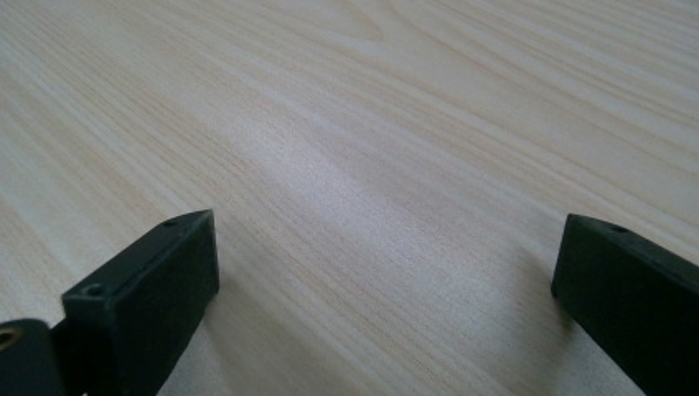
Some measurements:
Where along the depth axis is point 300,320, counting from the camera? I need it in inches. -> 4
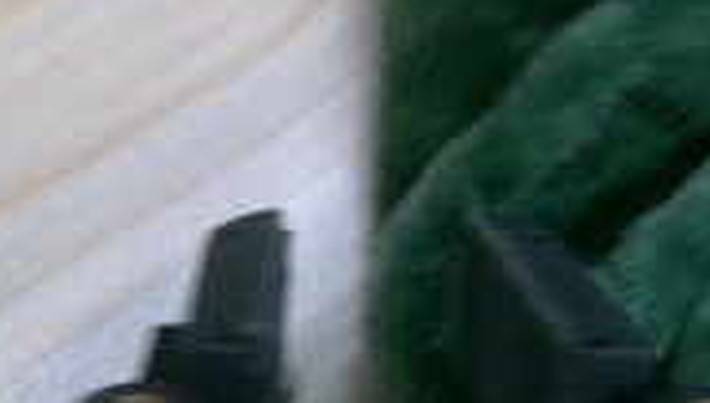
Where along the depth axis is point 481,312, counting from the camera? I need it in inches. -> 3
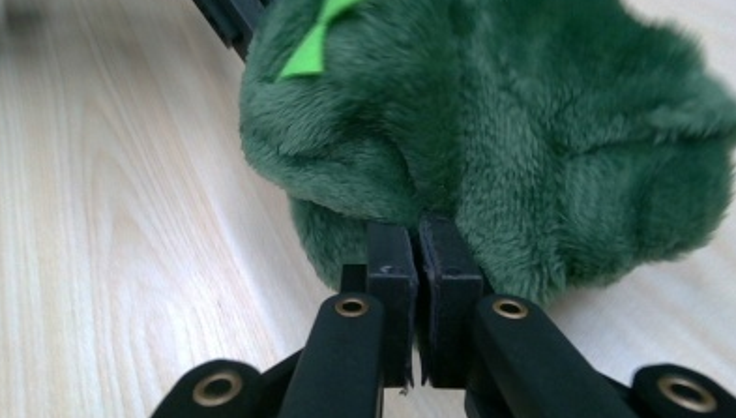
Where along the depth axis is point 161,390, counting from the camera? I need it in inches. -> 5
